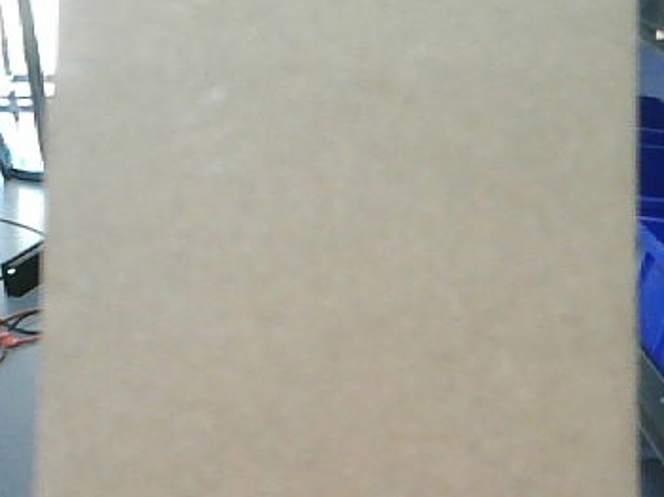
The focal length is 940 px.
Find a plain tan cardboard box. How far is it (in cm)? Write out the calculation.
Pixel: (332, 344)
Edge pixels: (38, 419), (636, 419)
Size in the image = 636 - 38 = 598 px
Physical size ≈ 5.0 cm
Depth = focal length * physical size / size in the image = 940 * 5.0 / 598 = 7.9 cm
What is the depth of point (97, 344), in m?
0.079
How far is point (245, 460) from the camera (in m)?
0.078
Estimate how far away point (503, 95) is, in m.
0.082
